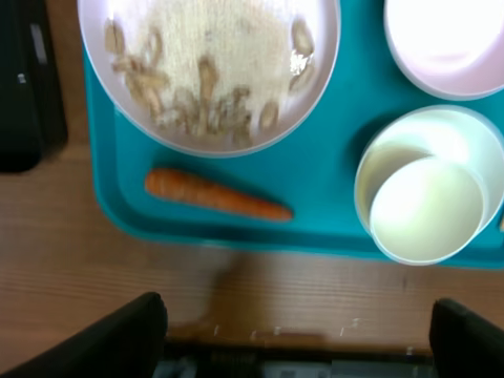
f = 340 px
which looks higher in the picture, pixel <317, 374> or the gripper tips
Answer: The gripper tips.
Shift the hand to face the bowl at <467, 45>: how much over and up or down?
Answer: 13.3cm right, 5.7cm up.
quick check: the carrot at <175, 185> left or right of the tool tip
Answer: Left.
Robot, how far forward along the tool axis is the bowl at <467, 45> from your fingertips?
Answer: 21.8cm.
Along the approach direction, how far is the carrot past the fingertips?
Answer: 17.8cm.
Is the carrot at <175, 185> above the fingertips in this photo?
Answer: Yes.
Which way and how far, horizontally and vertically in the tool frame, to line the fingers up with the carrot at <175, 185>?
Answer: 9.9cm left, 4.5cm down.
